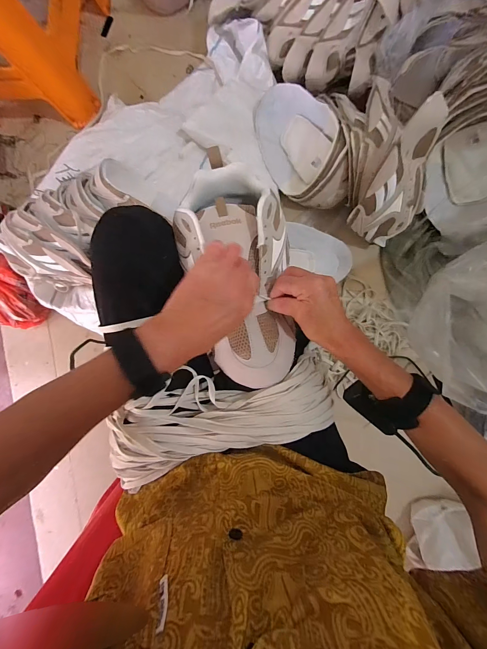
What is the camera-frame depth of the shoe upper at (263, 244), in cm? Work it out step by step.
Edges: (215, 161), (265, 388)
Physical size parallel to the image plane ≈ 28.2 cm
Size in pixels = √((265 − 215)² + (388 − 161)²) = 232 px
Focal length ≈ 280 px
Depth = focal length × physical size / size in pixels = 280 × 28.2 / 232 = 34.0 cm
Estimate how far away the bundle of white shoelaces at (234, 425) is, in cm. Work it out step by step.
Edges: (110, 446), (324, 377)
Physical size parallel to the image plane ≈ 28.9 cm
Size in pixels = √((324 − 110)² + (446 − 377)²) = 225 px
Depth = focal length × physical size / size in pixels = 280 × 28.9 / 225 = 36.0 cm
